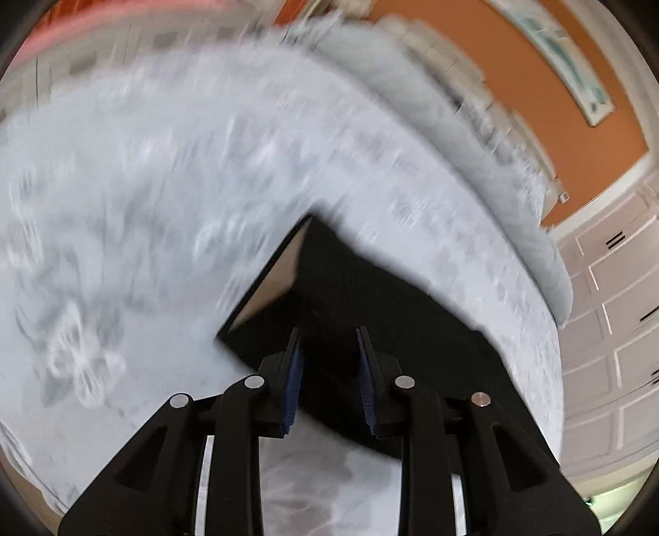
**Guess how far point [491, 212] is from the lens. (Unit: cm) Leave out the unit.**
77.4

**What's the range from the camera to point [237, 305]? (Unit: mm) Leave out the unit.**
198

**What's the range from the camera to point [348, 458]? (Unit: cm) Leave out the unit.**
18.0

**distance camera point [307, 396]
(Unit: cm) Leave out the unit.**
18.8

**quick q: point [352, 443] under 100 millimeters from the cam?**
No

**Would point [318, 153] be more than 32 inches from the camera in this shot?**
No

